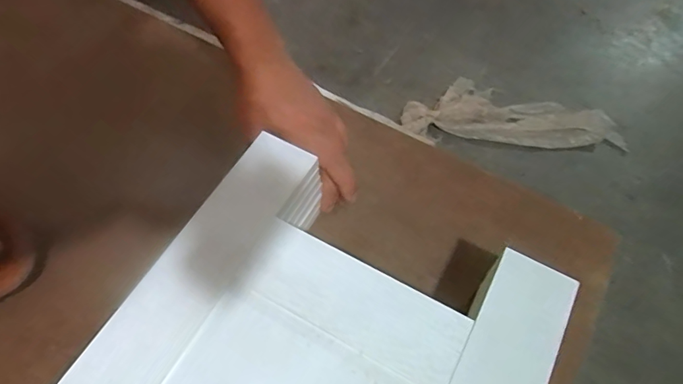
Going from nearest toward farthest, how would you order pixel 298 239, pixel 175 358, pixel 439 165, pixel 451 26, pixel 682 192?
pixel 175 358, pixel 298 239, pixel 439 165, pixel 682 192, pixel 451 26

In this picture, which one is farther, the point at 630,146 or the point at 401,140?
the point at 630,146

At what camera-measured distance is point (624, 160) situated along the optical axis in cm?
66.8

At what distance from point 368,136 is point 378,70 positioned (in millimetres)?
249

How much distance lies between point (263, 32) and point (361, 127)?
17.4cm

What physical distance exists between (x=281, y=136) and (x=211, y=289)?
0.151 m

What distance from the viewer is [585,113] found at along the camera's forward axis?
69.4cm

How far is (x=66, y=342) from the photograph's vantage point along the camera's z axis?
1.405ft

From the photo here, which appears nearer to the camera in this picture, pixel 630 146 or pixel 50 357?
pixel 50 357

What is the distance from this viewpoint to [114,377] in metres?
0.329

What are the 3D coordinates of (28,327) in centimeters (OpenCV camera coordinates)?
(-28.7, 12.4, 42.8)

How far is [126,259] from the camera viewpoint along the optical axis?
47.1 cm

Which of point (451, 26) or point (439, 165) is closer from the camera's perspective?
point (439, 165)

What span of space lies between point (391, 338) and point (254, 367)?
0.333ft

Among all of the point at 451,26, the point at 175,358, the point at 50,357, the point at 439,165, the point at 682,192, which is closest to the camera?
the point at 175,358

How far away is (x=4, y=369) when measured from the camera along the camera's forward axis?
1.352 ft

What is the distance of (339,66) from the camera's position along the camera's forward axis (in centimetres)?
77.6

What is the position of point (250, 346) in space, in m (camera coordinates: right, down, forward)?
(-0.067, 0.113, 0.344)

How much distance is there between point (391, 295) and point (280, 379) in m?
0.101

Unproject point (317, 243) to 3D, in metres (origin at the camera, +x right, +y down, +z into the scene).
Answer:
(-0.019, 0.042, 0.377)

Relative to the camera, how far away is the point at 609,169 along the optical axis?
2.166 ft

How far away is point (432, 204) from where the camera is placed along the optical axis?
49.9 centimetres

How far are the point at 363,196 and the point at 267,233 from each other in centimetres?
15.4
